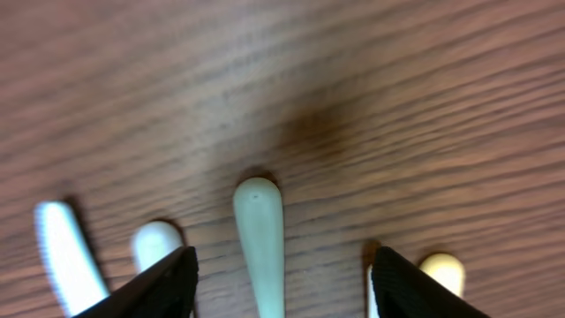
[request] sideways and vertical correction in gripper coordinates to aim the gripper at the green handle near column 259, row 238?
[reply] left: 0.4 inches, then down: 0.8 inches
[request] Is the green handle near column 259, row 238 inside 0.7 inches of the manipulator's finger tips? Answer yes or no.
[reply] no
